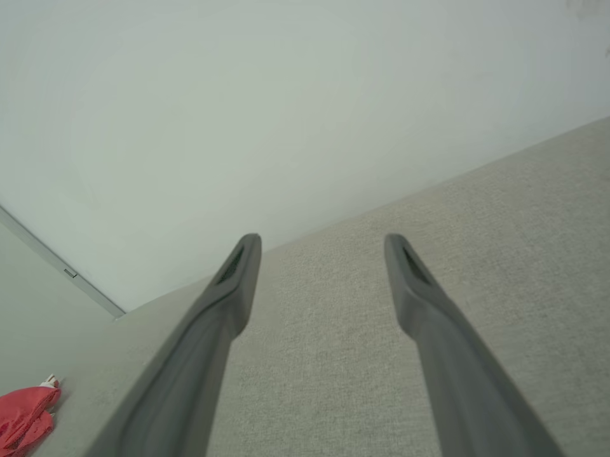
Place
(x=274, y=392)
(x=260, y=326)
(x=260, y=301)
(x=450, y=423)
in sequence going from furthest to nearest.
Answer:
(x=260, y=301) > (x=260, y=326) > (x=274, y=392) > (x=450, y=423)

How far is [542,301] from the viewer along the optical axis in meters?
0.215

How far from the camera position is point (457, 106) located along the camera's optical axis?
1.764ft

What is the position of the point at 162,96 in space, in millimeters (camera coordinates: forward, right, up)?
(630, -288, 270)

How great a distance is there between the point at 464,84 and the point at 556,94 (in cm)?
16.0

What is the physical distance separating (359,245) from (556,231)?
0.676 feet

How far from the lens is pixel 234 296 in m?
0.083

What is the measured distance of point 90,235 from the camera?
0.887m

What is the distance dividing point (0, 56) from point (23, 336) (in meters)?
0.688

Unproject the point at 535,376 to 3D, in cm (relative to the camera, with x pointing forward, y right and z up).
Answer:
(18.3, 14.4, -9.3)

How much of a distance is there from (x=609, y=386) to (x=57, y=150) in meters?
1.011

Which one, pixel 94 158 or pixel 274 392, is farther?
pixel 94 158

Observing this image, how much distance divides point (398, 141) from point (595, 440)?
0.526 metres

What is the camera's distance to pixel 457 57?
49.8cm

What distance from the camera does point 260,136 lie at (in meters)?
0.636

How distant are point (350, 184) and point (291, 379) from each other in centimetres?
45.4

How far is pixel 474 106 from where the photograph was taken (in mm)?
532

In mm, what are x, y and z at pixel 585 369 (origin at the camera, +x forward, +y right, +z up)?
(172, 169, -85)

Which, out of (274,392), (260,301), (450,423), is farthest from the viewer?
(260,301)

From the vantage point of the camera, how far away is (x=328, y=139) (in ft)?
2.014

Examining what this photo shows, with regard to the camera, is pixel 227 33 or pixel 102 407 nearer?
pixel 102 407

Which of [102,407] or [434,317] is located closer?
[434,317]

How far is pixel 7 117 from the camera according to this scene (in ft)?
2.384
